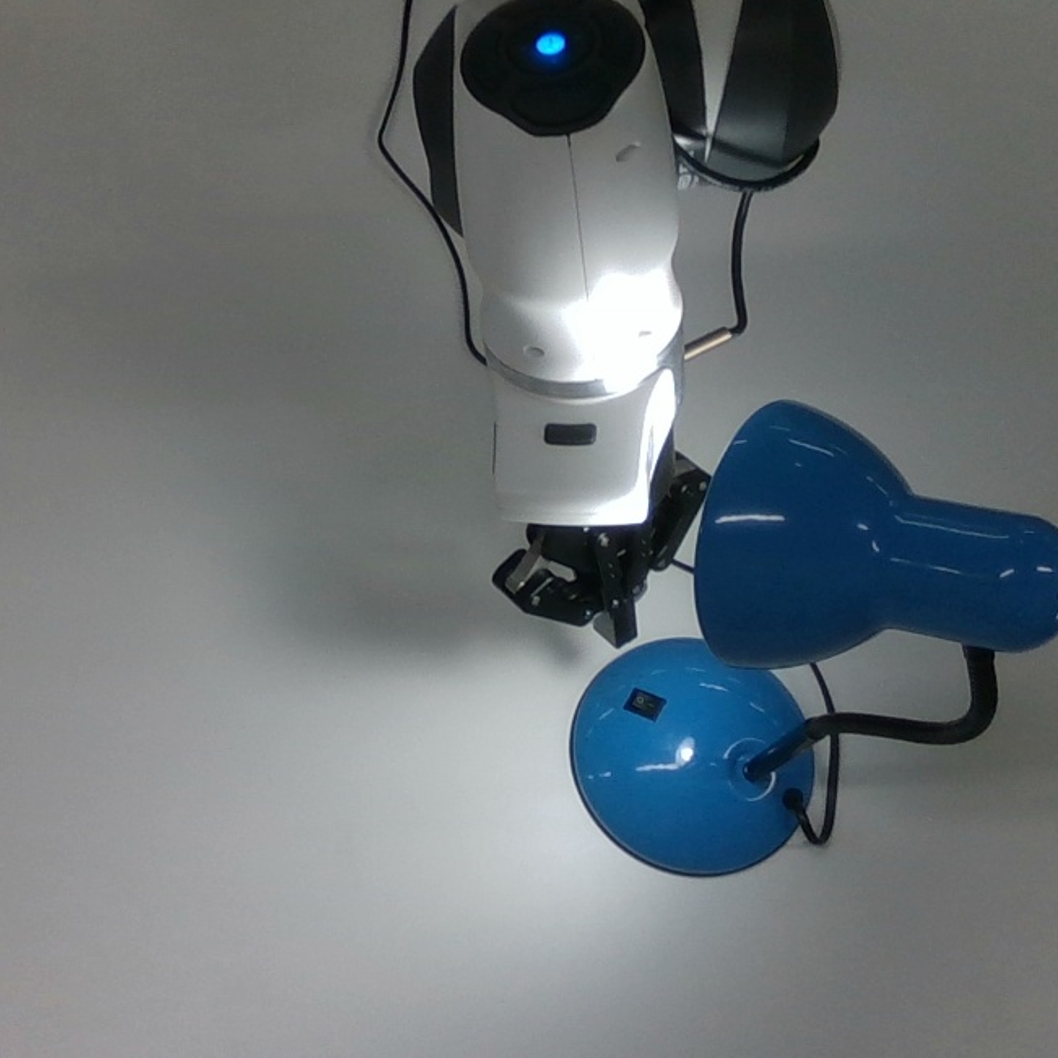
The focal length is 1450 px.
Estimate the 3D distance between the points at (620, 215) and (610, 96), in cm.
4.5
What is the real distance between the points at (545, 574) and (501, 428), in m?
0.132
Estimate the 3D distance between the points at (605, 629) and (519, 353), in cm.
22.6
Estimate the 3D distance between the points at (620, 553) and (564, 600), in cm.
3.8
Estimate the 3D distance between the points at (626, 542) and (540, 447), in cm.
14.9
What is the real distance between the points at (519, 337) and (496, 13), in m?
0.127
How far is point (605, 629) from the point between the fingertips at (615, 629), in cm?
2.0
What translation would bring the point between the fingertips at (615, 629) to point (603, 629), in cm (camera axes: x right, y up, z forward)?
-0.9, 0.2, -1.8
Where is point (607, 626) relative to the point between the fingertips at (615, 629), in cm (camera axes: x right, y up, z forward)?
-0.7, 0.3, -2.0
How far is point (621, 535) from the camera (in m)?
0.727
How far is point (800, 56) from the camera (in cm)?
59.7
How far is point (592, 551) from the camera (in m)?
0.711
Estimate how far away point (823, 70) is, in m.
0.606
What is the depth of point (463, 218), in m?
0.574
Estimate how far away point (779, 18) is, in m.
0.592
